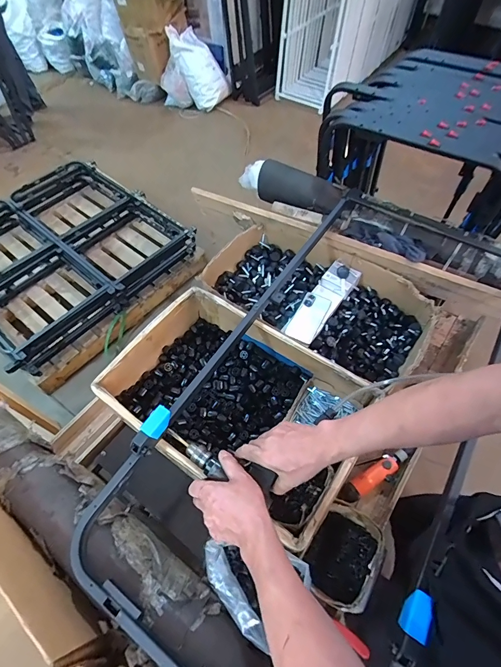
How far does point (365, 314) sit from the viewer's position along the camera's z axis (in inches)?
37.81

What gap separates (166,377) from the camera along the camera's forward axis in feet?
2.837

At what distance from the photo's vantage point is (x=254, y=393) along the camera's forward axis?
2.794ft

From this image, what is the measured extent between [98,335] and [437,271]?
1.482 meters

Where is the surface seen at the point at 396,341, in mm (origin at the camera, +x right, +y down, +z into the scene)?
(383, 21, 915)

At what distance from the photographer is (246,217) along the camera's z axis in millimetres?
1075

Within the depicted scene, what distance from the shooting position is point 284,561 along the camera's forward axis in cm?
45.9

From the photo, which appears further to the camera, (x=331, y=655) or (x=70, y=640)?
(x=70, y=640)

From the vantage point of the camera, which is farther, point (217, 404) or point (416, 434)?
point (217, 404)

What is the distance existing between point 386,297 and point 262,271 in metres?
0.368

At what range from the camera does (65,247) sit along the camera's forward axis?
5.809 ft

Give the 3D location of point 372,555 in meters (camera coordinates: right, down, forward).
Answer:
(0.241, 0.440, 0.688)

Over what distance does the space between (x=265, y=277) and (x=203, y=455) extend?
59.9cm

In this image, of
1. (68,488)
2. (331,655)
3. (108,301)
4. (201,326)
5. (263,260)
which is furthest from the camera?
(108,301)

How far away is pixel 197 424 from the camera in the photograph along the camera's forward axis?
0.798 meters

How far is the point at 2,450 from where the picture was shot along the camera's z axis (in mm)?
656

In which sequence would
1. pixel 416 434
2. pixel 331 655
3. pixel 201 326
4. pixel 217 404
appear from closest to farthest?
1. pixel 331 655
2. pixel 416 434
3. pixel 217 404
4. pixel 201 326

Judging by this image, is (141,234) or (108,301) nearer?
(108,301)

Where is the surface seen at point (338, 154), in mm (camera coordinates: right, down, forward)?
(302, -615, 1196)

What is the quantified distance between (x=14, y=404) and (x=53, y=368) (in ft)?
1.588

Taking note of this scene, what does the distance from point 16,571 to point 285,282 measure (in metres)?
0.858

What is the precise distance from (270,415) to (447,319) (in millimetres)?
627

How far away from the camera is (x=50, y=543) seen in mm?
576
